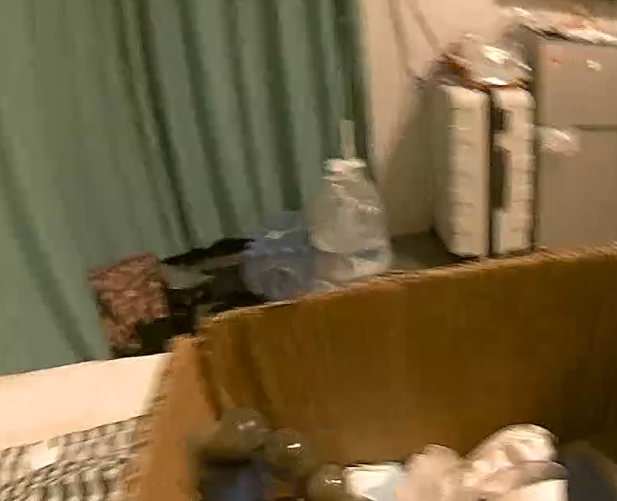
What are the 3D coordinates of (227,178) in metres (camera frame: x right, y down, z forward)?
(-0.340, -0.299, 2.041)

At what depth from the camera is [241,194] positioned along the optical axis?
208.4 centimetres

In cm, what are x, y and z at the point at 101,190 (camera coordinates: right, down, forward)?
(-74.3, -23.2, 167.3)

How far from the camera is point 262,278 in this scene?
1606mm

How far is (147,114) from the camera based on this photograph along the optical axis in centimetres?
188.0

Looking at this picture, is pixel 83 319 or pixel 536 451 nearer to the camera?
pixel 536 451

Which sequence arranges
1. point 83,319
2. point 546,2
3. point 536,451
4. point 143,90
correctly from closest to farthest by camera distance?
point 536,451
point 83,319
point 546,2
point 143,90

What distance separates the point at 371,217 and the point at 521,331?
127.9cm

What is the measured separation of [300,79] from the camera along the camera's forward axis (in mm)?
1869

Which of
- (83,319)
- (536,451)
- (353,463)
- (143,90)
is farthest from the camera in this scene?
(143,90)

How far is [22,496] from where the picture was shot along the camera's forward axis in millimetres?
296

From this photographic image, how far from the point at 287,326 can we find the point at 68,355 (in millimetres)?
1249

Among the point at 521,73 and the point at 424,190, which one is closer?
the point at 521,73

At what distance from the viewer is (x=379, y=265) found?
5.137 ft

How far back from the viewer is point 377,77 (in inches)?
71.39

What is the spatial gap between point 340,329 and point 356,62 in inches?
68.47

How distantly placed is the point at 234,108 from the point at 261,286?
0.77m

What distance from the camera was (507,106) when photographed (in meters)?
1.40

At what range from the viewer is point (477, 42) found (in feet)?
5.03

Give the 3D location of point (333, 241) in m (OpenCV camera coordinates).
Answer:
(0.075, -0.028, 1.508)

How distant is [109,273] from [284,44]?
102.8 centimetres

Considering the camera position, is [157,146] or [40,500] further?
[157,146]

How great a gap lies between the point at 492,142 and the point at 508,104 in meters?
0.13
